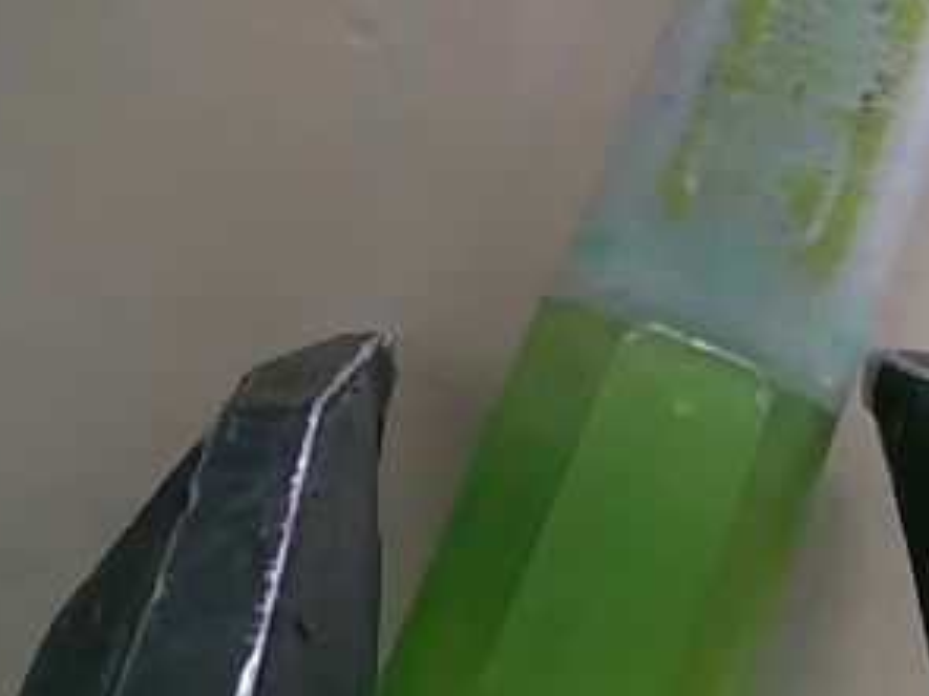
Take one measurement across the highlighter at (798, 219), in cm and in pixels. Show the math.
Real size ≈ 2.3 cm
Edges: (626, 147), (893, 259)
Size in the image = √((893 - 626)² + (259 - 147)²) = 290 px
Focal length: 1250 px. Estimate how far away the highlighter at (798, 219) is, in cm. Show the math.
Depth = focal length · real size / size in the image = 1250 · 2.3 / 290 = 9.9 cm
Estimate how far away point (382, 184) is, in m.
0.108
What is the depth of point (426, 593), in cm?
8.9
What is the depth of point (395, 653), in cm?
8.8
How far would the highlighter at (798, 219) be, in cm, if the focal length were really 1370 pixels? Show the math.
Depth = focal length · real size / size in the image = 1370 · 2.3 / 290 = 10.9 cm
